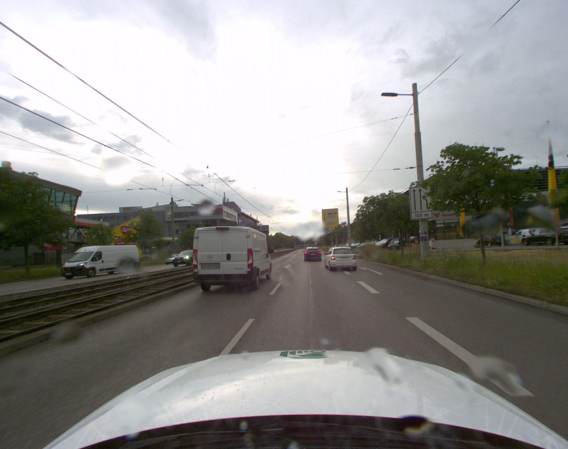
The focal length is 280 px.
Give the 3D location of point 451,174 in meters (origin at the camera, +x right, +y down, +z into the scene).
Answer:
(6.56, -1.89, 10.72)

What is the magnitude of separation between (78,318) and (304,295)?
5.70 m

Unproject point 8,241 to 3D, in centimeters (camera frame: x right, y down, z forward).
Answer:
(-2344, 157, 2539)

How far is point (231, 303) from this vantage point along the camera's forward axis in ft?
24.5

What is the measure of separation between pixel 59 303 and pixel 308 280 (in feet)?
28.3

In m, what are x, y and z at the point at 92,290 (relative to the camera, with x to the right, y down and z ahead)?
(-7.54, 2.63, 11.45)

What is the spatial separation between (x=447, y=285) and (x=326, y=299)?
500cm

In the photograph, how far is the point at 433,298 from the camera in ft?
24.0

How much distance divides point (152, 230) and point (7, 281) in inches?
822

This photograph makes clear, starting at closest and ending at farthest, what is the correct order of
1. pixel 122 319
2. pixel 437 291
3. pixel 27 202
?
pixel 122 319, pixel 437 291, pixel 27 202

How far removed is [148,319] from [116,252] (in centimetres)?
2152

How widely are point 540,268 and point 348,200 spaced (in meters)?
41.6

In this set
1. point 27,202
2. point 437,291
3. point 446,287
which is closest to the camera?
point 437,291

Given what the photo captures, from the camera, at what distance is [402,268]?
15.7 metres

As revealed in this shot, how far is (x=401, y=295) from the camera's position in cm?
797

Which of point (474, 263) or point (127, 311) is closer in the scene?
point (127, 311)

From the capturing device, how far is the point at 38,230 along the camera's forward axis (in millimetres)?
26297

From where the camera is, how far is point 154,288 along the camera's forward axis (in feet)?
39.5

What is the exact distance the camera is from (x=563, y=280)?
6.39m

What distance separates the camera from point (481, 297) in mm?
7251

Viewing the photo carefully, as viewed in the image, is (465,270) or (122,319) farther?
(465,270)

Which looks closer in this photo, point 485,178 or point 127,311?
point 127,311

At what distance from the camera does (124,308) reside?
6976mm
